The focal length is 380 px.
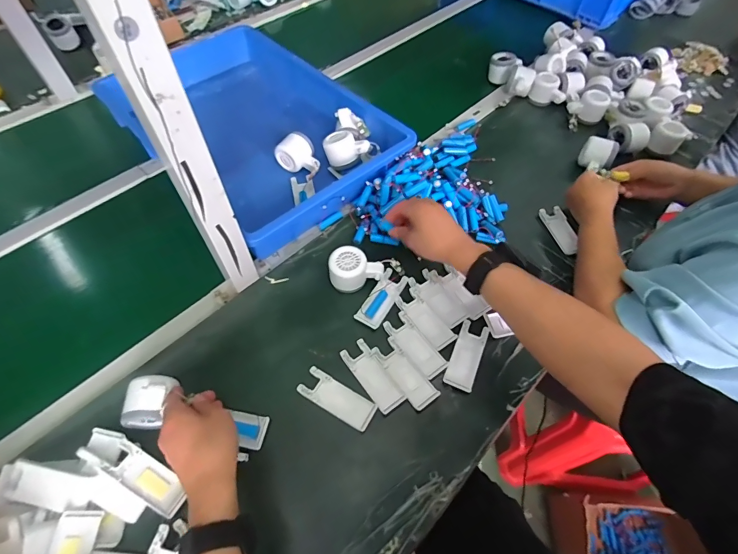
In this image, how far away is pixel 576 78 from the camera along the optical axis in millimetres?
896

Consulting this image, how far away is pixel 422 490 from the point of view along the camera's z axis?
464 millimetres

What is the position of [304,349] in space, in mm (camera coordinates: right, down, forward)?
(-94, 105, 557)

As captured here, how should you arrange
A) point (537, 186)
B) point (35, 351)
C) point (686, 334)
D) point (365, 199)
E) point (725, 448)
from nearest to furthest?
point (725, 448) < point (686, 334) < point (365, 199) < point (537, 186) < point (35, 351)

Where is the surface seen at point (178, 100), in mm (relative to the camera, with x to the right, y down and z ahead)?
(-172, -159, 347)

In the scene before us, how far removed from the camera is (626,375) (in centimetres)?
36.8

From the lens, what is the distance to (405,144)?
70.4 cm

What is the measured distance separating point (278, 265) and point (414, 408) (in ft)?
1.02

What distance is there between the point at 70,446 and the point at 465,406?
0.49 m

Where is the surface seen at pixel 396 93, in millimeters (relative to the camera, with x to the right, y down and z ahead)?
(112, -754, 1579)

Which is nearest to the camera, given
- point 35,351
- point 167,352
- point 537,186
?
point 167,352

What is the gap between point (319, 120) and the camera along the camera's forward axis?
0.85m

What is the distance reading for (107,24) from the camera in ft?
0.92

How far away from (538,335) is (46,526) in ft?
1.91

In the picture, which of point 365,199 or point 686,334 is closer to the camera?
point 686,334

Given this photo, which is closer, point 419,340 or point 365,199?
point 419,340

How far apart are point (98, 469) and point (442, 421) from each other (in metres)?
0.42

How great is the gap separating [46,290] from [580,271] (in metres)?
1.54

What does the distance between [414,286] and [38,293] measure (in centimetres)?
129.4

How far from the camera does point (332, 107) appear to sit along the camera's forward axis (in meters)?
0.84

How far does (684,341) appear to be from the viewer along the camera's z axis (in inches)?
17.62

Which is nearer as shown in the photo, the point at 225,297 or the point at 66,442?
the point at 66,442

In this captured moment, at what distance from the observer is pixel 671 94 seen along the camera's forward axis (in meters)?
0.87
